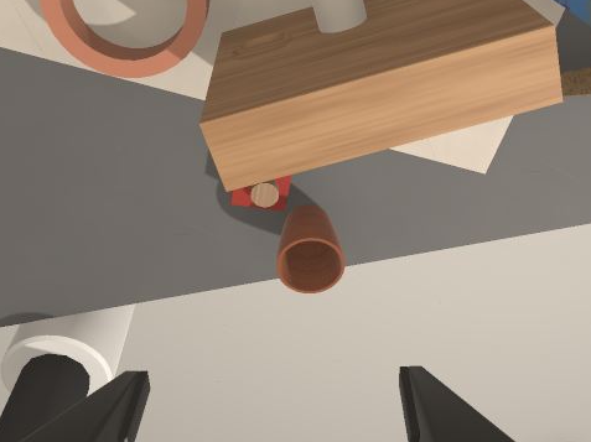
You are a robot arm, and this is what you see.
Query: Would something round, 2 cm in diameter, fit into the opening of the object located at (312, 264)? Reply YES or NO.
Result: YES
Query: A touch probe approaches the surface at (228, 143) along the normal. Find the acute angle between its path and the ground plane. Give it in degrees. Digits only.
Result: 90
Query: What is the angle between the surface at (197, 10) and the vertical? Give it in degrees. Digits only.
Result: 90
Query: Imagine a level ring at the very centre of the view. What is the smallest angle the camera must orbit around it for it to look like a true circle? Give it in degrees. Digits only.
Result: 33
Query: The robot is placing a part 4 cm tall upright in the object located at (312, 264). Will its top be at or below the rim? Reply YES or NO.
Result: YES
